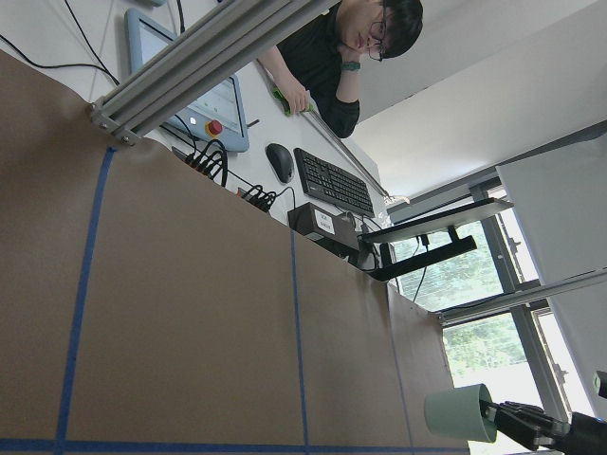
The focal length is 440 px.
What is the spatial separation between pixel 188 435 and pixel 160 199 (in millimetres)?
311

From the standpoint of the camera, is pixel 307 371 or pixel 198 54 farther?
pixel 307 371

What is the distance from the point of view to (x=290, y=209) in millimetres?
1128

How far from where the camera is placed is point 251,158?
105.8cm

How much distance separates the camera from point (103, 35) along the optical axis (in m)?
0.790

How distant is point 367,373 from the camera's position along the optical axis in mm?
942

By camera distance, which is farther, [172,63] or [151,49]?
[151,49]

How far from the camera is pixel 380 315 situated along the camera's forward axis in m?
1.105

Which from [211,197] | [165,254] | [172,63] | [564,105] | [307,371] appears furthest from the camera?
[564,105]

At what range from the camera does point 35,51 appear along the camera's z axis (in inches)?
26.07

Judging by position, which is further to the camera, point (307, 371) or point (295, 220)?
point (295, 220)

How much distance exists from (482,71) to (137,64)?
1.982 m

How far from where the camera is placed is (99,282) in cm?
50.0

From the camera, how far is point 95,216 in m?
0.525

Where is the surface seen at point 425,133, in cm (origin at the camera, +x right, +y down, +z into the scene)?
(73.3, -57.9, 264.8)

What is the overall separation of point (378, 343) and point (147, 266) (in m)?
0.646

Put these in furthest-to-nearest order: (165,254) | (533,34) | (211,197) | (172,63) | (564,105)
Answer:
(564,105), (533,34), (211,197), (165,254), (172,63)

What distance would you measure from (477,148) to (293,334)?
2469 mm

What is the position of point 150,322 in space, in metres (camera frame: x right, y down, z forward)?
(-0.188, 0.114, 0.539)

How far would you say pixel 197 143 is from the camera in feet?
2.910

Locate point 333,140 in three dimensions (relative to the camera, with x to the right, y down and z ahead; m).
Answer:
(0.103, -0.305, 1.514)

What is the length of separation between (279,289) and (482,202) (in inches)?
20.03

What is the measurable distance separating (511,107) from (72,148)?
255.5cm
